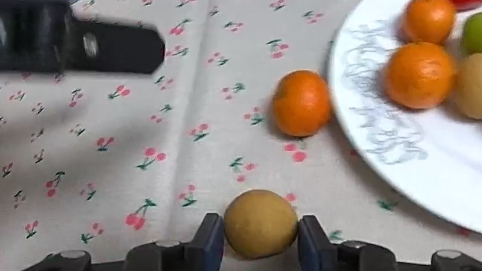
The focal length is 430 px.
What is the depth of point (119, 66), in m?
0.142
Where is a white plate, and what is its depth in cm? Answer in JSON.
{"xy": [467, 197], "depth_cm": 15.3}
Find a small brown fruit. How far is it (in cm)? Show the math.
Location: (260, 224)
Edges: (261, 189), (261, 259)
Apparent size = 259 − 189 = 70 px
Physical size ≈ 2.3 cm
Distance from the camera = focal length × physical size / apparent size = 430 × 2.3 / 70 = 14.1 cm
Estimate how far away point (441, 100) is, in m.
0.182
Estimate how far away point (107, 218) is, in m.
0.214
